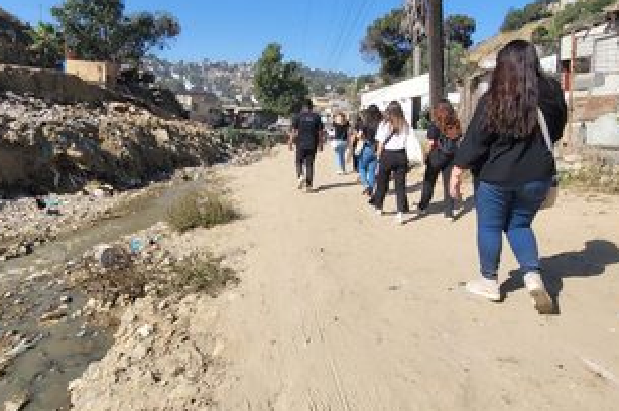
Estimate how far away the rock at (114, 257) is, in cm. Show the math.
Edges: (93, 256), (130, 255)
Physical size: about 39.8 cm
Size in pixels = sqrt((130 - 93)^2 + (256 - 255)^2) = 37 px
Focal length: about 560 px
Distance from the camera = focal length * physical size / size in pixels = 560 * 39.8 / 37 = 602.4 cm
